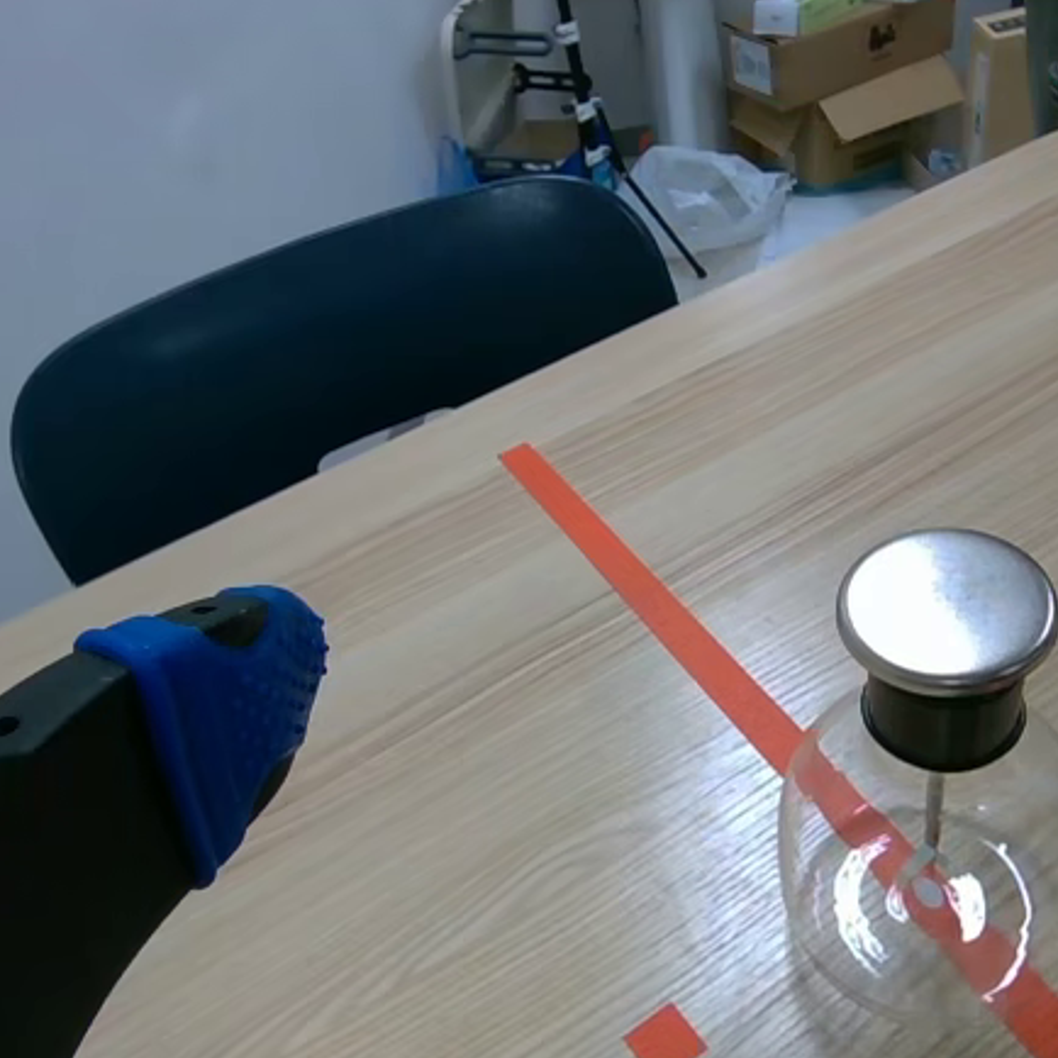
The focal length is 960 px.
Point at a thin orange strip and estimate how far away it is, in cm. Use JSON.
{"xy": [1049, 1029], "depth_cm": 29.4}
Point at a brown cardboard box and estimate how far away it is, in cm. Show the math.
Pixel: (791, 74)
Edges: (728, 71), (952, 36)
Size in pixels = sqrt((952 - 728)^2 + (71 - 36)^2) = 227 px
True size ≈ 50.6 cm
Depth = focal length * true size / size in pixels = 960 * 50.6 / 227 = 214.0 cm
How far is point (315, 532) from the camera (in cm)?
51.8
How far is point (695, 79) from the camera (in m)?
2.211
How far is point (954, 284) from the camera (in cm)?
58.9
